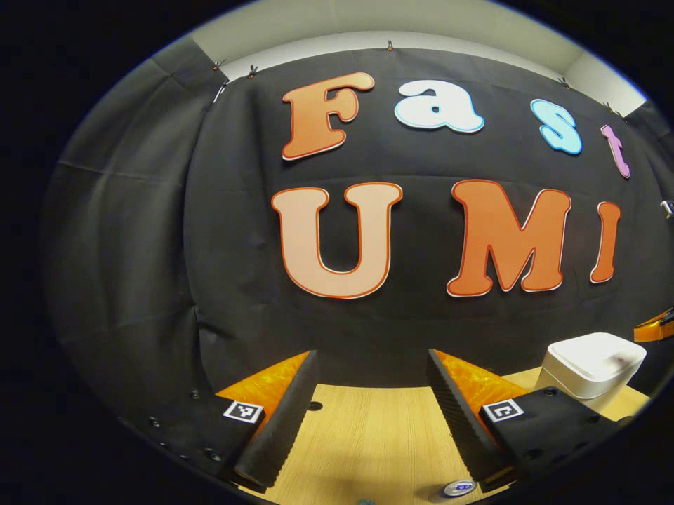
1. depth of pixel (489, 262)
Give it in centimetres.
around 43.7 cm
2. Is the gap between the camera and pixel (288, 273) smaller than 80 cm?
yes
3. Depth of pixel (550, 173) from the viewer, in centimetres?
around 37.1 cm
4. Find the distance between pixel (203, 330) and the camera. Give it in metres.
around 0.489 m
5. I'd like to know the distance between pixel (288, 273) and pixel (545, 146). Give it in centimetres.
around 84.2 cm
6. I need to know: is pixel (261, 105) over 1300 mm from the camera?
no
